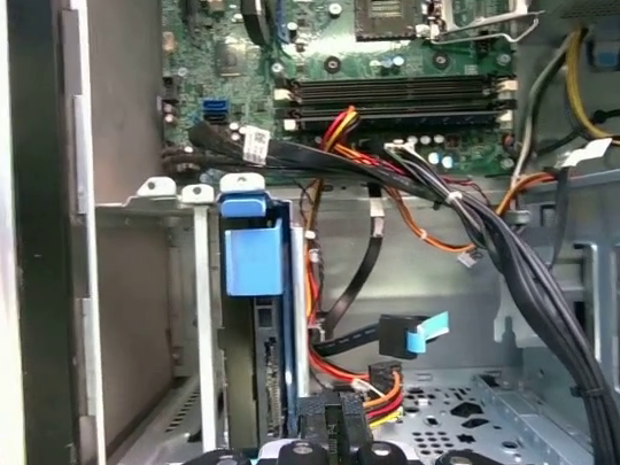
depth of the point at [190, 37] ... 31.6 cm.
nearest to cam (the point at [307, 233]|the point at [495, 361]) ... The point at [307, 233].
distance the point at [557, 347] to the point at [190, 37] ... 29.3 cm.
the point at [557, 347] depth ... 20.6 cm.
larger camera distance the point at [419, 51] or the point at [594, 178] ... The point at [419, 51].
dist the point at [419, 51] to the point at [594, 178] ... 15.0 cm.
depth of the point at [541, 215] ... 27.3 cm.
